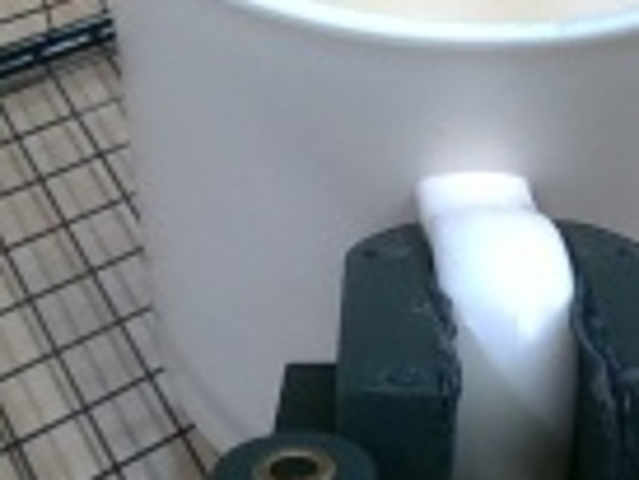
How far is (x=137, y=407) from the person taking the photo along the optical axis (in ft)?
0.624

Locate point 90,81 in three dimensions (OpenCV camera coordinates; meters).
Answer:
(-0.052, -0.036, 0.239)

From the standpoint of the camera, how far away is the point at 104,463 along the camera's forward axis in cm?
18.4

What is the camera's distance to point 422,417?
0.239 feet

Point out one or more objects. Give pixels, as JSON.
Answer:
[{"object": "white mug", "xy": [426, 44]}]

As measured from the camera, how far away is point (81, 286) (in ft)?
0.676

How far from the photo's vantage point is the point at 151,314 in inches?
7.97

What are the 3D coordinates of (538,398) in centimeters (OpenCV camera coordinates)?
(1.8, 1.3, 8.1)

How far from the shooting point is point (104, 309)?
0.203m

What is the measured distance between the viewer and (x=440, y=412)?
7.3 cm

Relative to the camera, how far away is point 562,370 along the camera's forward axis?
81 mm
